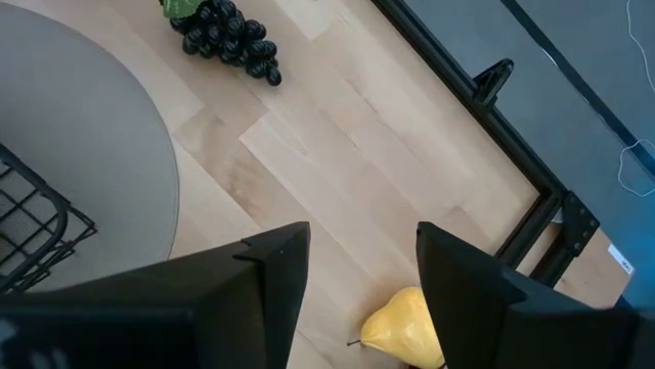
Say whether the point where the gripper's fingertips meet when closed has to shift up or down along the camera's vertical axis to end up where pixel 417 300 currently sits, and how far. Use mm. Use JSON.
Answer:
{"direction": "down", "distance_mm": 101}

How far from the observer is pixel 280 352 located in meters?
0.074

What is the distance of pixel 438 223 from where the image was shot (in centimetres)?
40.5

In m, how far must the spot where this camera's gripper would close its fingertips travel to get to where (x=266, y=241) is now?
0.037

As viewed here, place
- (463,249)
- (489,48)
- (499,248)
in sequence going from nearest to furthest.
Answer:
(463,249) → (499,248) → (489,48)

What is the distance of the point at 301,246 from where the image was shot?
3.83 inches

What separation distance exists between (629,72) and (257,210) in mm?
2090

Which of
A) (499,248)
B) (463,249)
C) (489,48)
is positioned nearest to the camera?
(463,249)

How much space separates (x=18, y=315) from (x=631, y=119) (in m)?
2.179

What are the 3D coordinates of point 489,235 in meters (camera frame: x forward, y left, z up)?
(0.421, -0.208, -0.066)

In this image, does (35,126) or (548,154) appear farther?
(548,154)

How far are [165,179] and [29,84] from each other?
6.06 inches

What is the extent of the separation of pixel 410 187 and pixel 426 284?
31.7cm

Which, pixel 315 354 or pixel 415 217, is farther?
pixel 415 217

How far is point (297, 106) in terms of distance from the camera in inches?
14.94

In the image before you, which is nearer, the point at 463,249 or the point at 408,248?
the point at 463,249

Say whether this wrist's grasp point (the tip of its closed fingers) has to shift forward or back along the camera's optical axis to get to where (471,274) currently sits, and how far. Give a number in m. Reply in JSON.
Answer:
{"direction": "back", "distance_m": 0.038}

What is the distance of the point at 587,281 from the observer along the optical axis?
0.441 metres

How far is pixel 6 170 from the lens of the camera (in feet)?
0.982

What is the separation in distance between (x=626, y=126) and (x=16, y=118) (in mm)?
2143

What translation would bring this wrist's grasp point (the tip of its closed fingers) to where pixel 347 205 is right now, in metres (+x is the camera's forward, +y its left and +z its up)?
(0.270, -0.013, -0.006)

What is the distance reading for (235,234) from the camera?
34.5 cm

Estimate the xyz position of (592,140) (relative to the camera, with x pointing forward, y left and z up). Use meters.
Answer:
(1.462, -1.184, 0.191)

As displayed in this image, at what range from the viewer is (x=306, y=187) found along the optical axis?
37.0 centimetres

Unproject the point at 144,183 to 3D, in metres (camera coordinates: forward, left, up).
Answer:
(0.329, 0.182, 0.000)

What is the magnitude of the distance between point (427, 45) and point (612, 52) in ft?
5.891

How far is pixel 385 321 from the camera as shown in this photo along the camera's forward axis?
0.338 meters
